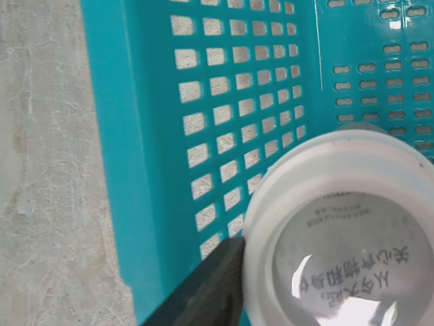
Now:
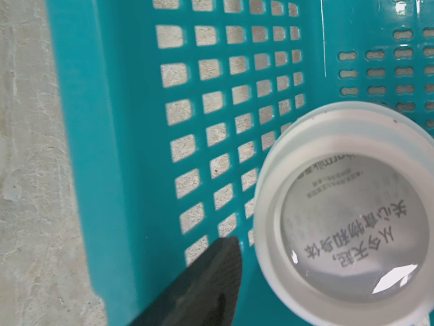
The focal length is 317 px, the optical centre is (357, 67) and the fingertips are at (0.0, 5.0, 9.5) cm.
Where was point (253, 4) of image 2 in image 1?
[255, 26]
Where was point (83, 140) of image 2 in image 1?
[115, 149]
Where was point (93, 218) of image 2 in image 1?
[125, 213]
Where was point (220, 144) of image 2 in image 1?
[229, 152]
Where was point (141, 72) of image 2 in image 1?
[163, 89]
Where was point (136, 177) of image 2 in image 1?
[160, 179]
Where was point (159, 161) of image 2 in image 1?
[178, 166]
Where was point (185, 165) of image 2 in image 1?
[199, 170]
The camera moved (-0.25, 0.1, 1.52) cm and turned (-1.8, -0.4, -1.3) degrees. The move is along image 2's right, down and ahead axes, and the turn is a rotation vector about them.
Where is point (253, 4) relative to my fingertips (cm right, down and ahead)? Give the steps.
Match in image 1: (255, 26)
Lens distortion: small, but non-square pixels can throw off triangulation
Estimated depth ≈ 13.2 cm
Right of the camera = (x - centre x) * depth / focal length = (253 - 357) * 13.2 / 317 = -4.3 cm
Down from the camera = (y - centre y) * depth / focal length = (4 - 67) * 13.2 / 317 = -2.6 cm
From the fingertips = (right, down, depth) - fingertips = (-4.3, -2.6, 13.2) - (0.0, 5.0, 9.5) = (-4.3, -7.6, 3.7) cm
Would closing now pinch that exact spot? no
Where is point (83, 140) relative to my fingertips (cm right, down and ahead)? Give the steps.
Match in image 1: (115, 149)
Lens distortion: small
Corrected for the turn = (115, 149) rotated by (1.8, 0.4, 1.3) degrees = (119, 133)
Parallax in x = 119 - 83 = 36 px
Pixels from centre = 119 - 357 = -238 px
Depth = (focal length * move right - pixels from centre * move ahead) / parallax = (317 * (-0.25) - (-238) * 1.52) / 36 = (-79.25 - (-361.76)) / 36 = 282.51 / 36 = 7.8 cm
Right of the camera = (x - centre x) * depth / focal length = (83 - 357) * 7.8 / 317 = -6.7 cm
Down from the camera = (y - centre y) * depth / focal length = (140 - 67) * 7.8 / 317 = 1.8 cm
From the fingertips = (right, down, depth) - fingertips = (-6.7, 1.8, 7.8) - (0.0, 5.0, 9.5) = (-6.7, -3.2, -1.7) cm
Would closing now pinch that exact spot? no
